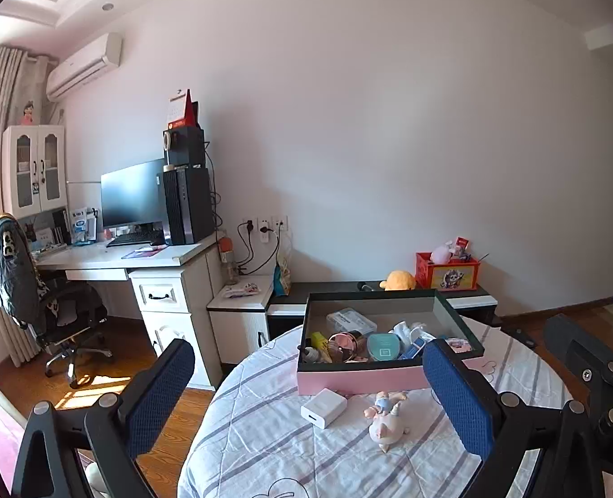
How big is the depth gap between the surface at [425, 155] and the surface at [179, 261]?
(A) 33 cm
(B) 17 cm
Answer:
(A) 33 cm
In terms of distance to the camera, which is greater: the surface at [121, 293] or the surface at [111, 204]?
(A) the surface at [111, 204]
(B) the surface at [121, 293]
Answer:
(B) the surface at [121, 293]
Distance of the surface at [402, 119] from camera < 50 cm?
(A) No
(B) Yes
Answer:
(A) No
Quick check: how far is the surface at [121, 293] from the surface at [425, 155]?
(A) 438 cm
(B) 67 cm
(C) 234 cm
(D) 125 cm
Answer:
(C) 234 cm
hey which is further back, the surface at [352, 136] or the surface at [256, 497]
(A) the surface at [352, 136]
(B) the surface at [256, 497]
Answer:
(A) the surface at [352, 136]
how far is the surface at [111, 204] from the surface at [402, 119] in real life
(A) 299 cm
(B) 181 cm
(C) 67 cm
(D) 110 cm
Answer:
(B) 181 cm
